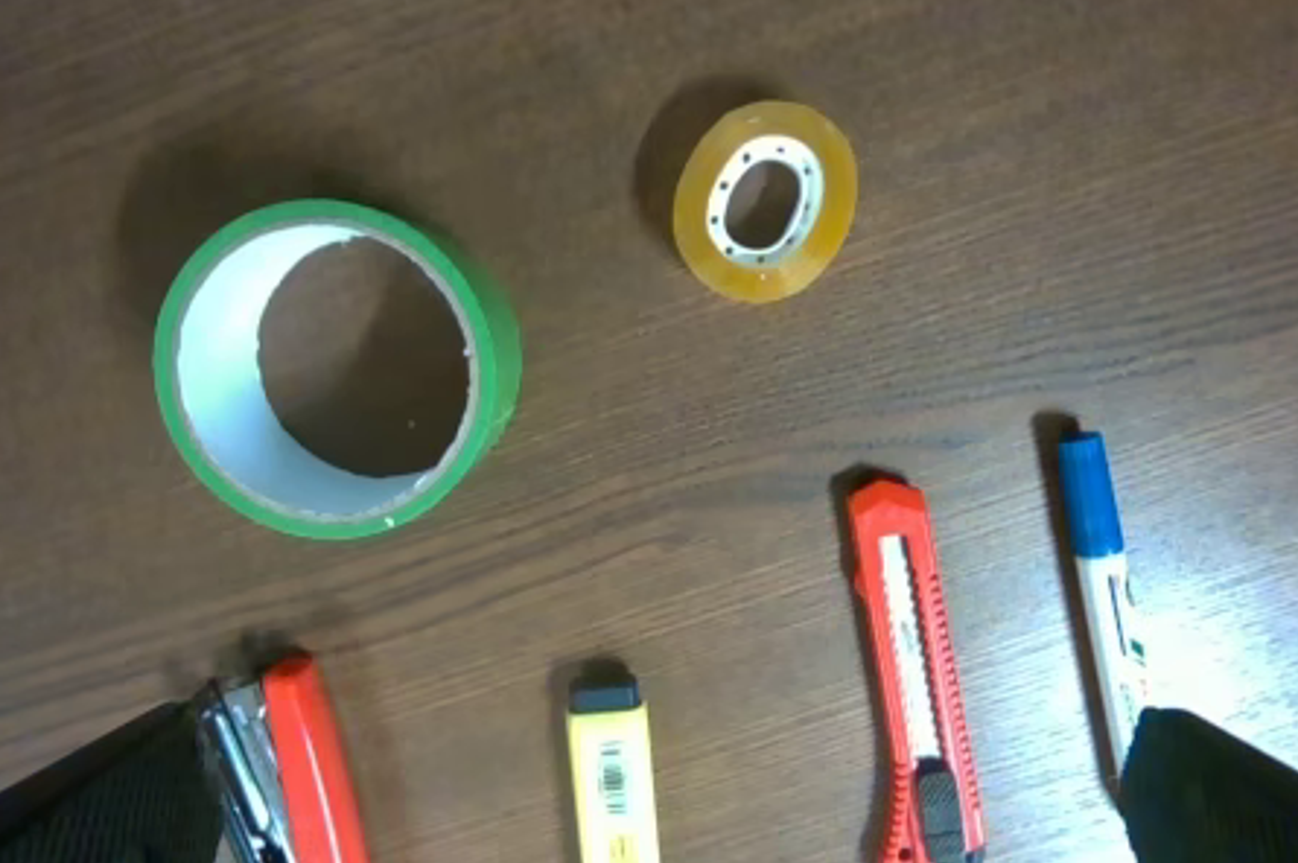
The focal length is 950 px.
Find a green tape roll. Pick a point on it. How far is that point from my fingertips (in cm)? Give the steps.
Where the fingertips would meet: pixel (675, 752), depth ~ 9.5 cm
Green tape roll: pixel (319, 500), depth ~ 26.3 cm
Ahead = object depth - fingertip depth = 26.3 - 9.5 = 16.8 cm
Right of the fingertips ~ -9.9 cm
Down from the fingertips ~ -0.8 cm
Total distance = sqrt(ahead**2 + right**2 + down**2) = sqrt(16.8**2 + (-9.9)**2 + (-0.8)**2) = 19.5 cm
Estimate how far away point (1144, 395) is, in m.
0.303
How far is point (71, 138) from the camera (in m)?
0.286
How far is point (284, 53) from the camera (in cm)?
28.4
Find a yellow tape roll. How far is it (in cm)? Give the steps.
Pixel: (774, 132)
Opposite edges: (721, 289), (811, 109)
Size in pixels = sqrt((811 - 721)**2 + (289 - 109)**2) = 201 px
Physical size ~ 5.7 cm
Distance from the camera = focal length * physical size / size in pixels = 950 * 5.7 / 201 = 26.9 cm
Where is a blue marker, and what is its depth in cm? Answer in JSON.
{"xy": [1083, 450], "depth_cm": 29.3}
